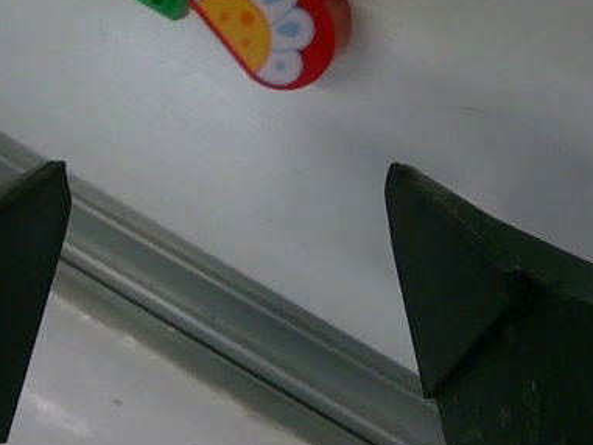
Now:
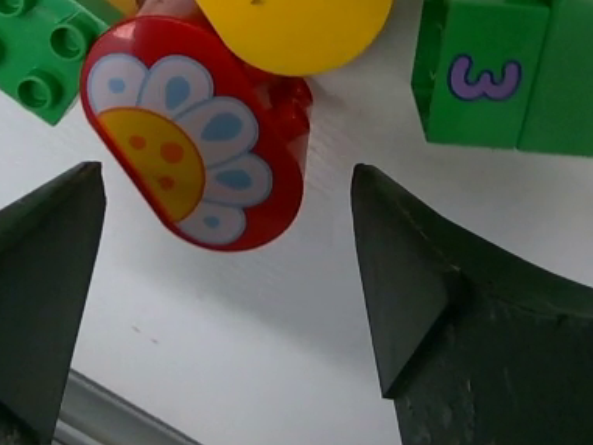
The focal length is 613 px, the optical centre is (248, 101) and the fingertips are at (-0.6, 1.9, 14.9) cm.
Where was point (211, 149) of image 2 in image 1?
[270, 10]
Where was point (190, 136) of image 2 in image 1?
[256, 3]
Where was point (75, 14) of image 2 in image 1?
out of view
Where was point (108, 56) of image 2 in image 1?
out of view
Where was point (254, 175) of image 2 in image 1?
[301, 24]
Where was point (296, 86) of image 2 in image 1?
out of view
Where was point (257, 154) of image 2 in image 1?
[300, 8]
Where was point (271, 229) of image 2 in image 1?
[320, 64]
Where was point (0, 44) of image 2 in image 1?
out of view
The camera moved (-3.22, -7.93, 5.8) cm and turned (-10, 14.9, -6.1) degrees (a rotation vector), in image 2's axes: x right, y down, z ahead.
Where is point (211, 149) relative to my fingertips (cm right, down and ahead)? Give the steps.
Same point in image 1: (270, 10)
Lens distortion: small
Without the rotation = (270, 10) rotated by (10, -14.9, 6.1) degrees = (122, -113)
Parallax in y = -113 - 149 = -262 px
Pixels from centre = -113 - 101 = -214 px
Depth = (focal length * move down - pixels from centre * move ahead) / parallax = (613 * (-7.93) - (-214) * 5.8) / (-262) = (-4861.09 - (-1241.2)) / (-262) = -3619.89 / (-262) = 13.8 cm
Right of the camera = (x - centre x) * depth / focal length = (211 - 248) * 13.8 / 613 = -0.8 cm
Down from the camera = (y - centre y) * depth / focal length = (149 - 101) * 13.8 / 613 = 1.1 cm
Offset = (right, down, depth) - fingertips = (-0.8, 1.1, 13.8) - (-0.6, 1.9, 14.9) = (-0.2, -0.8, -1.1) cm
Between the fingers? maybe
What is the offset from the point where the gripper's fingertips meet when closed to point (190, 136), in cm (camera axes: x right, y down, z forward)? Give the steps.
Same point in image 1: (256, 3)
Lens distortion: small
Without the rotation = (256, 3) rotated by (10, -14.9, 6.1) degrees = (107, -124)
Parallax in y = -124 - 136 = -260 px
Pixels from centre = -124 - 101 = -225 px
Depth = (focal length * move down - pixels from centre * move ahead) / parallax = (613 * (-7.93) - (-225) * 5.8) / (-260) = (-4861.09 - (-1305)) / (-260) = -3556.09 / (-260) = 13.7 cm
Right of the camera = (x - centre x) * depth / focal length = (190 - 248) * 13.7 / 613 = -1.3 cm
Down from the camera = (y - centre y) * depth / focal length = (136 - 101) * 13.7 / 613 = 0.8 cm
Offset = (right, down, depth) - fingertips = (-1.3, 0.8, 13.7) - (-0.6, 1.9, 14.9) = (-0.7, -1.1, -1.2) cm
Between the fingers? maybe
